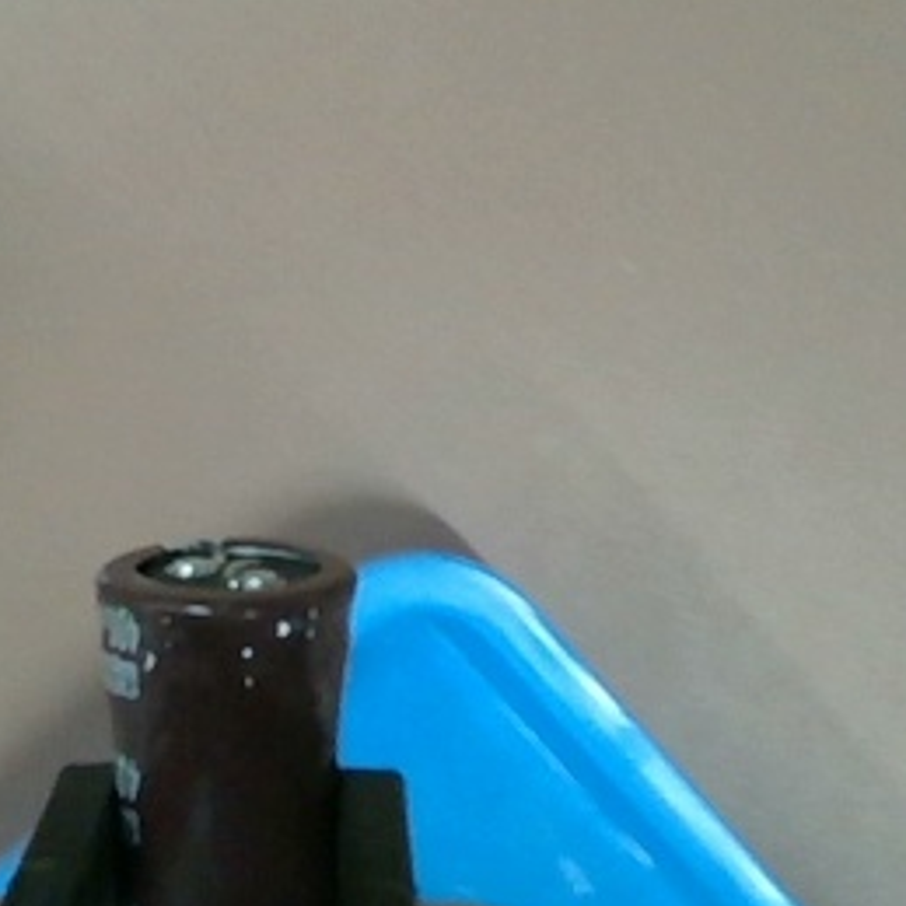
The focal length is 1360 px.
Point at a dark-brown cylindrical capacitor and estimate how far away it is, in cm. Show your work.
Location: (222, 830)
Edges: (131, 836), (334, 836)
Size in the image = 334 − 131 = 203 px
Actual size ≈ 2.2 cm
Distance = focal length × actual size / size in the image = 1360 × 2.2 / 203 = 14.7 cm
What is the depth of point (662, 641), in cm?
37.3
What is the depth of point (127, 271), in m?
0.35
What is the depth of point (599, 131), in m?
0.35
